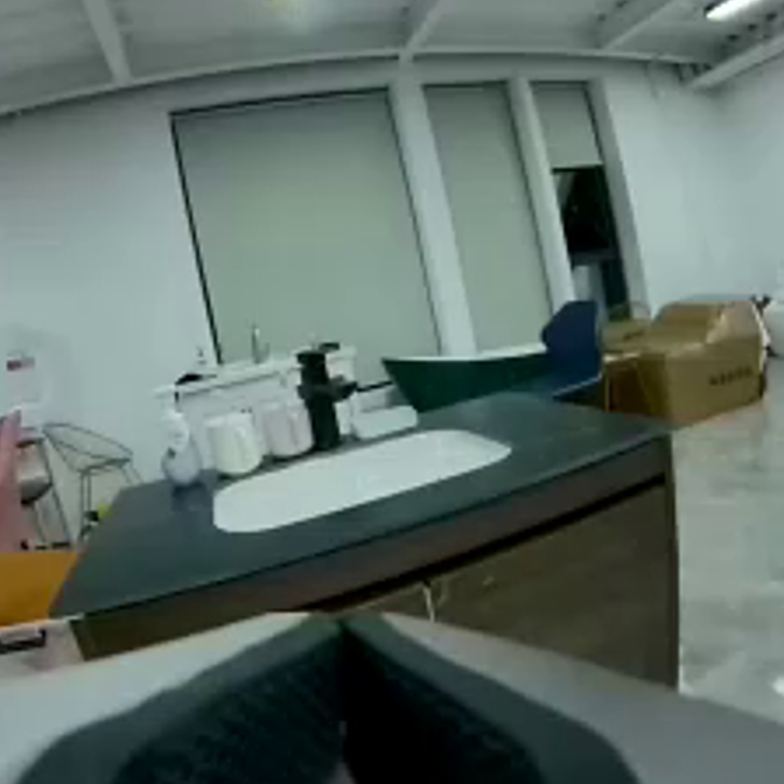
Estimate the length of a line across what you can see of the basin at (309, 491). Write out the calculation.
Physical span ~ 43.3 cm
Edges: (216, 515), (489, 439)
Apparent span = sqrt((489 - 216)**2 + (515 - 439)**2) = 283 px
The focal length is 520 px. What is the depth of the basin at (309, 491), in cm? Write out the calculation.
Depth = focal length * physical span / apparent span = 520 * 43.3 / 283 = 79.6 cm
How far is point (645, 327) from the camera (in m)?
3.100
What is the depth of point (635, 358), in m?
2.774
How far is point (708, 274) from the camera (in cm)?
425.9
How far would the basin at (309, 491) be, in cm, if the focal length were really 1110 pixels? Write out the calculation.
Depth = focal length * physical span / apparent span = 1110 * 43.3 / 283 = 169.8 cm
